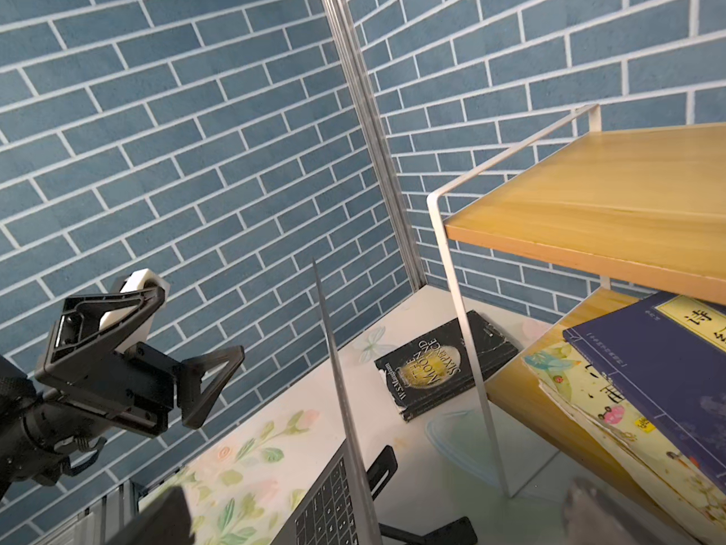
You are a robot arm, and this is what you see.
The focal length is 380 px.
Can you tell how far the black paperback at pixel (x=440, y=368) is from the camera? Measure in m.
0.657 metres

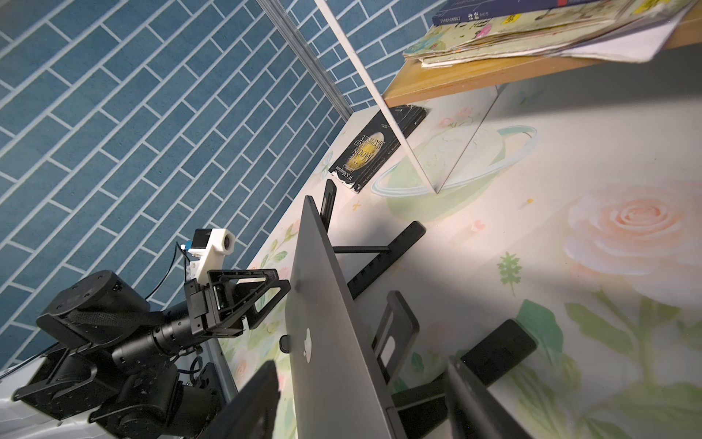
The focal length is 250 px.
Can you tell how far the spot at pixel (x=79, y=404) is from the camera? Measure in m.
0.276 metres

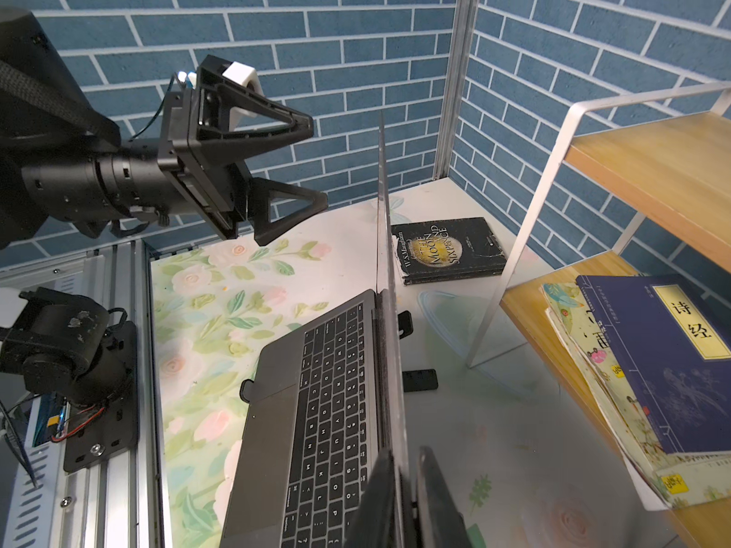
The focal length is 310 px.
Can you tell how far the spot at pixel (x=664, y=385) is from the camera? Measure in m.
0.262 metres

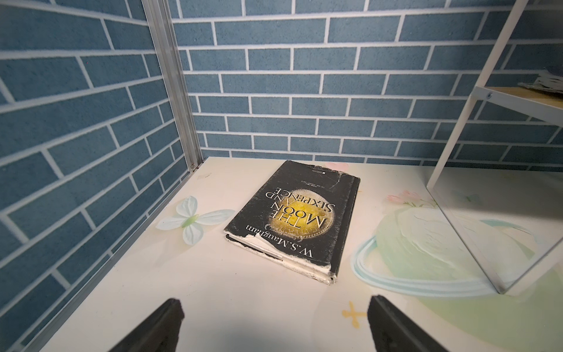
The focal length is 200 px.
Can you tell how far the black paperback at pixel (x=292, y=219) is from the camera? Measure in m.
0.286 metres

